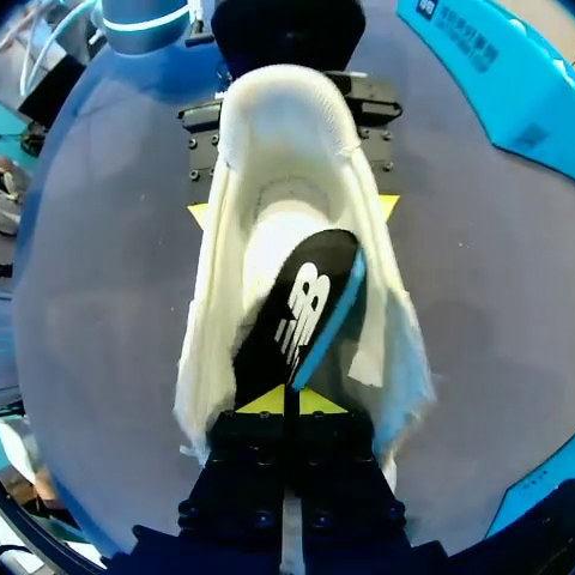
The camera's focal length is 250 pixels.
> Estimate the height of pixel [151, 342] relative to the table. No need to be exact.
Approximately 0 inches
